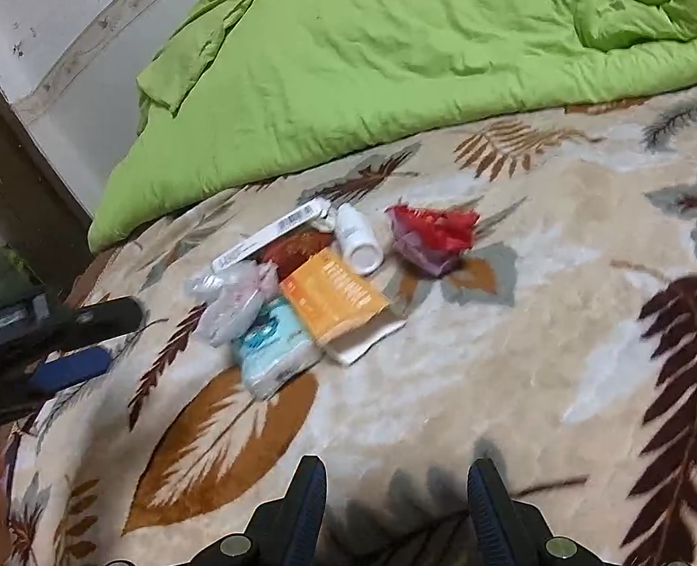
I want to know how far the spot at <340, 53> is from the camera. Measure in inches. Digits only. 21.7
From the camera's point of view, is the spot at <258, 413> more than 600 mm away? no
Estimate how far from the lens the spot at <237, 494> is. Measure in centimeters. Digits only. 19.7
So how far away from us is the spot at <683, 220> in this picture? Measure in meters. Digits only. 0.209
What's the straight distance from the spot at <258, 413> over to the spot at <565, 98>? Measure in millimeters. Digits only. 461
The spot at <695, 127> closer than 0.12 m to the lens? no
